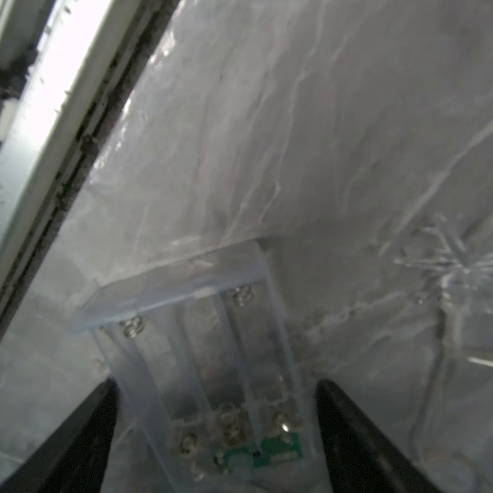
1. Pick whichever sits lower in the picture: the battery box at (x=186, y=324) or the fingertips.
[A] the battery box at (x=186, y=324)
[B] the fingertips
B
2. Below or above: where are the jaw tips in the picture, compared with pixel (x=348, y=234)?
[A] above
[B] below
B
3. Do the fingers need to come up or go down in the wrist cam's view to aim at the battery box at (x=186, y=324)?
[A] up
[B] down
A
